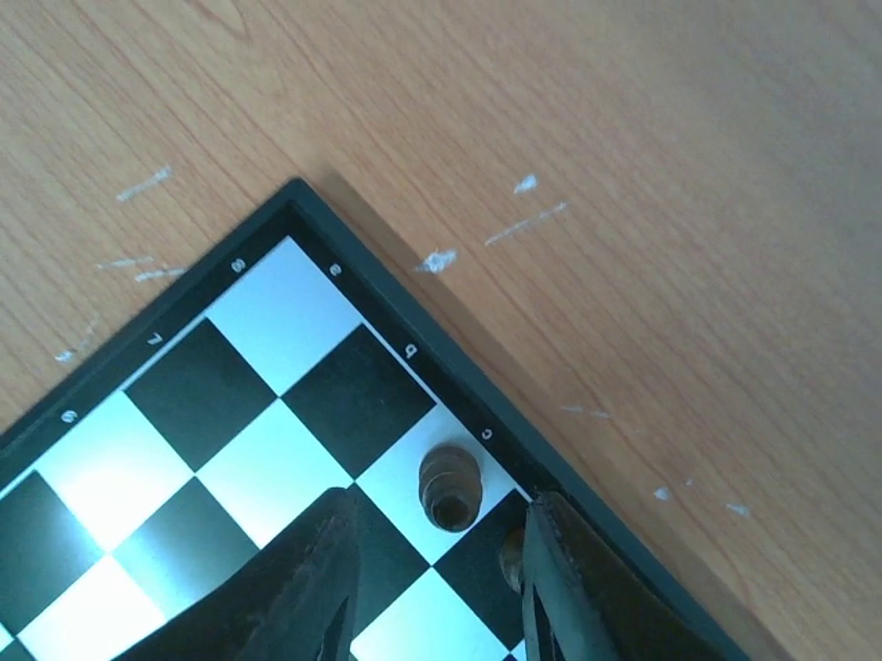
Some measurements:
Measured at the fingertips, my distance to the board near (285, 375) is 8 cm.
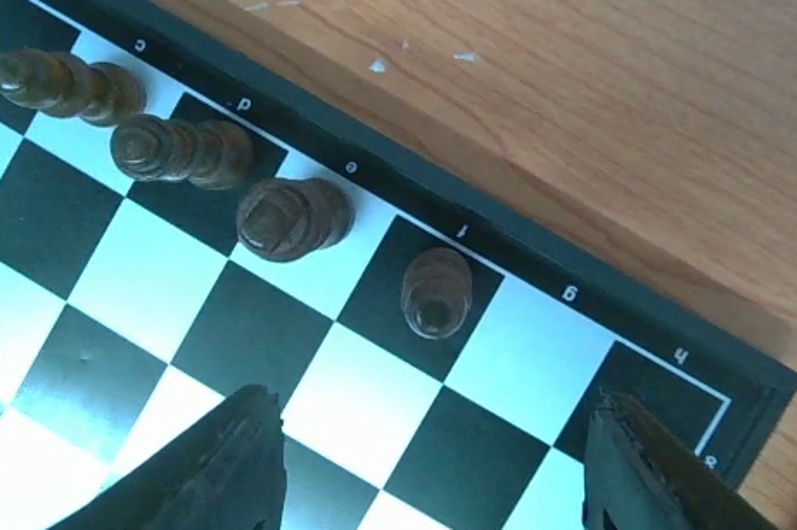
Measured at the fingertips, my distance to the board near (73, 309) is 12 cm.
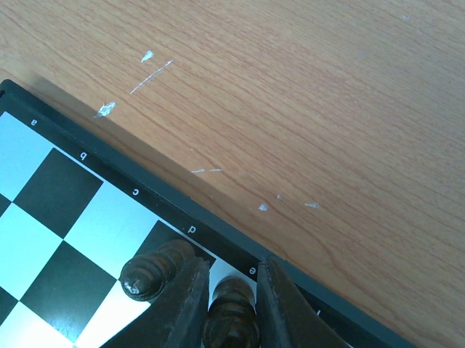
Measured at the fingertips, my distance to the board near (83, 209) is 8 cm.
